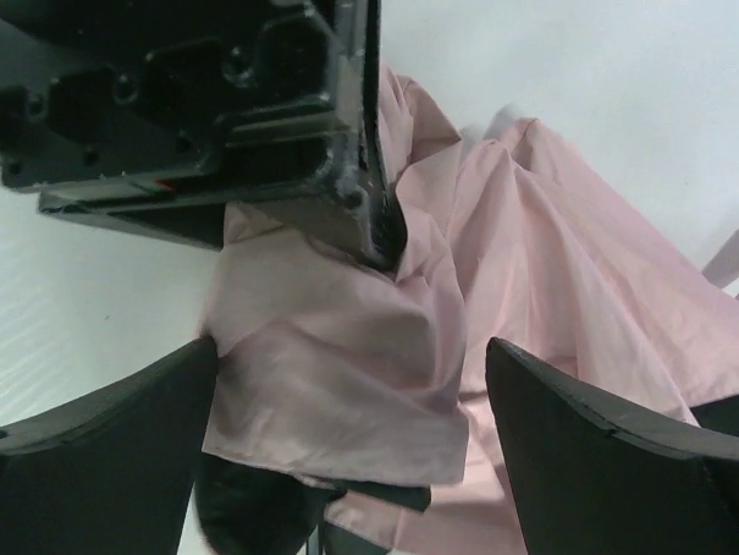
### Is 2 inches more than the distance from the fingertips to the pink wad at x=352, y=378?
yes

